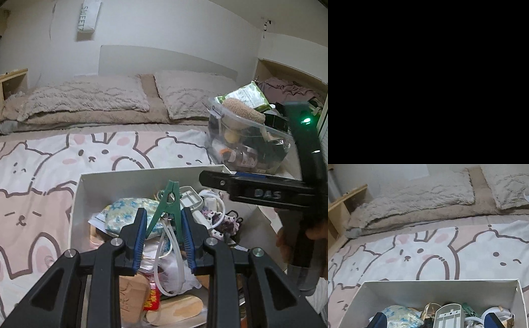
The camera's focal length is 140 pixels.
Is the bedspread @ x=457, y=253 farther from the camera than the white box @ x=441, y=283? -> Yes
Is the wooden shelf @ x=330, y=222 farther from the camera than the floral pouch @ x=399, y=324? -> Yes
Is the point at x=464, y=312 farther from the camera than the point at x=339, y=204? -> No
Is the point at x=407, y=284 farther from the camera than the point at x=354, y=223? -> No
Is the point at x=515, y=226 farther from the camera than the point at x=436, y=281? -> Yes
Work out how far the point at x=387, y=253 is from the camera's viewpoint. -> 563 mm
